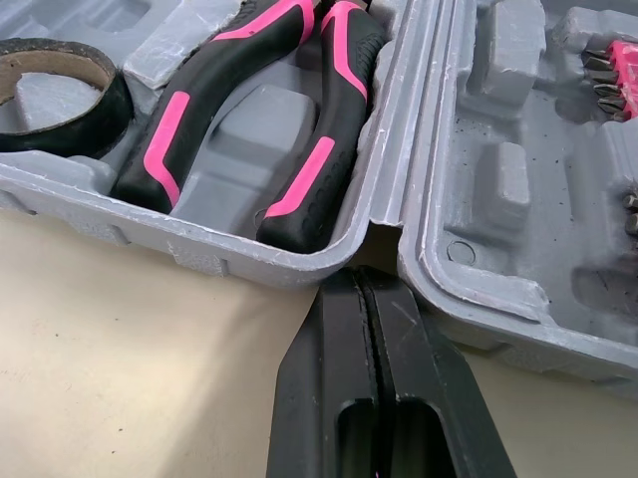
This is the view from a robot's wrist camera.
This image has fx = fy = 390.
> Range to the tape roll at (60, 100)?
10.9 centimetres
> Range to the pliers at (332, 137)?
10.0 centimetres
> Range to the point at (378, 283)?
8.0 centimetres
> Range to the point at (340, 341)?
6.5 centimetres
> Range to the point at (583, 392)?
8.6 centimetres
> Range to the point at (57, 63)?
11.4 centimetres
